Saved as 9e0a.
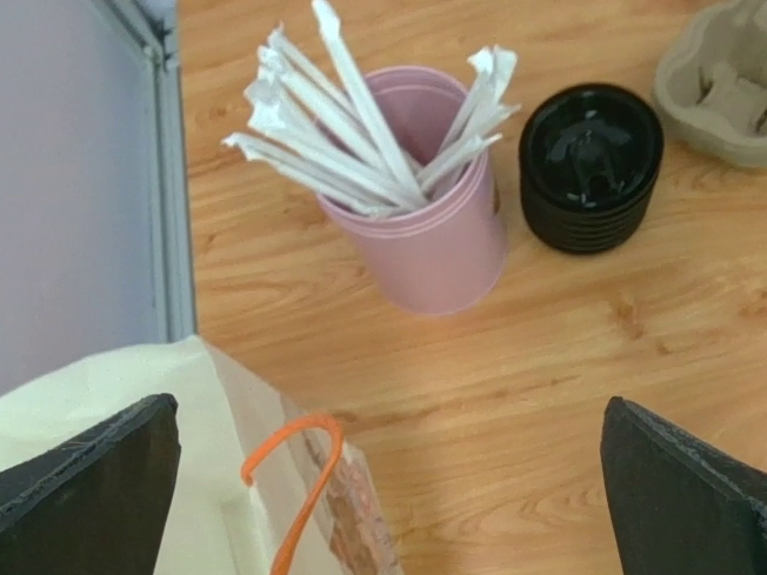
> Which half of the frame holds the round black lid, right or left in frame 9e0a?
Right.
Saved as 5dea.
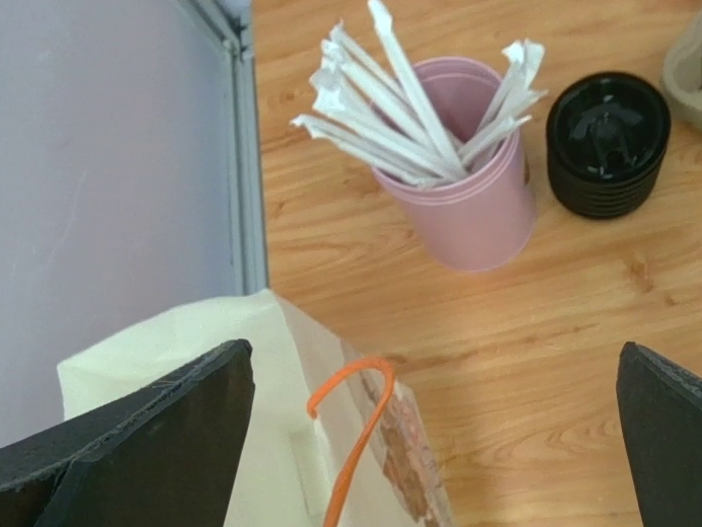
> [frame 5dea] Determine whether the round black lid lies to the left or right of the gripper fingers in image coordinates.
Right.
